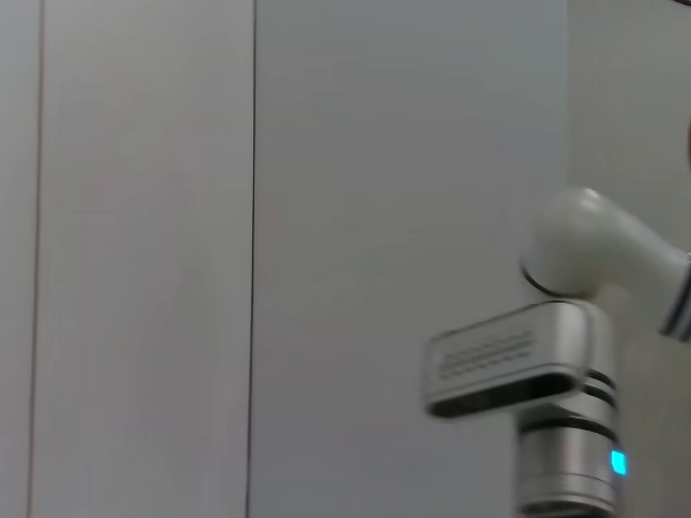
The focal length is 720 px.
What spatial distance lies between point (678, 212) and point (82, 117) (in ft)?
4.581

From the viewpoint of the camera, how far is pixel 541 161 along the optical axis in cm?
85.0

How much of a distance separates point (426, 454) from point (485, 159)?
0.354 meters

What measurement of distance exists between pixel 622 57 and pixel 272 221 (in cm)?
113.8

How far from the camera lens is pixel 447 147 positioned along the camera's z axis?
0.871 meters

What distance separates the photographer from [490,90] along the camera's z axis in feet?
2.847

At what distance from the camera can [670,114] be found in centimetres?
164.8

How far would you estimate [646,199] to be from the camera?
64.68 inches

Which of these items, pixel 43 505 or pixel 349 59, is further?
pixel 349 59

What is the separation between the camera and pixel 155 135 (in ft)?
2.299

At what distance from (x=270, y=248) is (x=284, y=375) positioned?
15.9 centimetres

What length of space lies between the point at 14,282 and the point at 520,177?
56.4 centimetres

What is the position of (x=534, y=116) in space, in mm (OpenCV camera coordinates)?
(220, -167, 856)

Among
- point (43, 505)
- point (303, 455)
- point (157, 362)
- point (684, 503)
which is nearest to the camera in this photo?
point (43, 505)

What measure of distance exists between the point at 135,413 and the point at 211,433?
0.498 ft

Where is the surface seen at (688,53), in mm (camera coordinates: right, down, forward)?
(760, -457, 1647)

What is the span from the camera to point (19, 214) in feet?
1.733

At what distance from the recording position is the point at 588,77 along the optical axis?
66.91 inches

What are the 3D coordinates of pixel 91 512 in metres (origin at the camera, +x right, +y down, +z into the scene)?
(-0.213, 0.214, 0.602)

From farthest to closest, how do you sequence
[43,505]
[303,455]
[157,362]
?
[303,455] > [157,362] > [43,505]

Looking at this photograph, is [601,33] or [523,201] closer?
[523,201]

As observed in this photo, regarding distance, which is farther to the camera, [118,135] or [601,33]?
[601,33]

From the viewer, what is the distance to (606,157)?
5.494 feet
